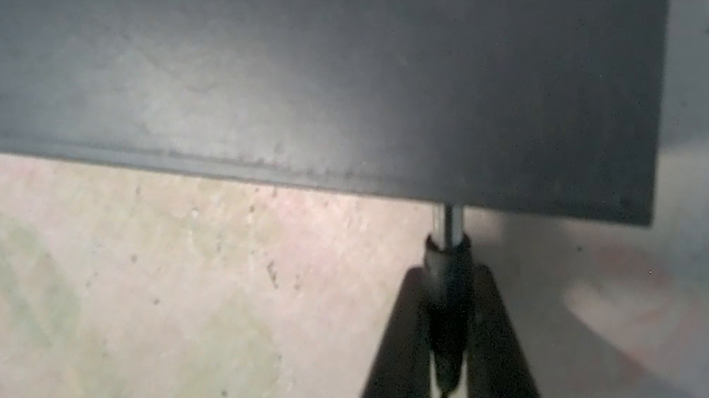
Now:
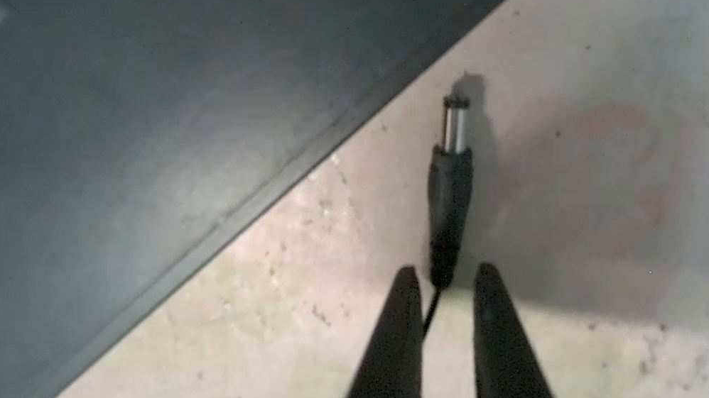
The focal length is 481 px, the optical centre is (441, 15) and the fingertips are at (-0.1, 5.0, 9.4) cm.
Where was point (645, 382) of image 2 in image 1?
out of view
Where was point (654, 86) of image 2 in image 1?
[691, 262]
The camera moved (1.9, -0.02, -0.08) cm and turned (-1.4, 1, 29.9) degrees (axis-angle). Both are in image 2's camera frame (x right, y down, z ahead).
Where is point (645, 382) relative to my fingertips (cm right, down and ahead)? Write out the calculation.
Match in image 1: out of view, so can't triangulate
Depth: about 10.4 cm
Right of the camera: about 4.4 cm
Down from the camera: about 7.4 cm
From the fingertips = (right, down, depth) - fingertips = (4.4, 7.4, 10.4) - (-0.1, 5.0, 9.4) = (4.5, 2.4, 1.0) cm
Would closing now pinch that exact spot? no
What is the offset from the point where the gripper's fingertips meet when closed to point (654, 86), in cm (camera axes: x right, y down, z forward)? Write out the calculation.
Match in image 1: (691, 262)
Lens distortion: small
With the camera's turn undone = (691, 262) rotated by (1.4, -1, -29.9) degrees = (764, 94)
Shift in x = 764 - 654 = 110 px
Pixels from centre = 764 - 441 = 323 px
Depth = (focal length * move right - pixels from centre * move ahead) / shift = (481 * 1.9 - 323 * (-0.08)) / 110 = (913.9 - (-25.84)) / 110 = 939.74 / 110 = 8.5 cm
Right of the camera = (x - centre x) * depth / focal length = (654 - 441) * 8.5 / 481 = 3.8 cm
Down from the camera = (y - centre y) * depth / focal length = (86 - 15) * 8.5 / 481 = 1.3 cm
From the fingertips = (right, down, depth) - fingertips = (3.8, 1.3, 8.5) - (-0.1, 5.0, 9.4) = (3.9, -3.7, -0.9) cm
Would closing now pinch that exact spot? no
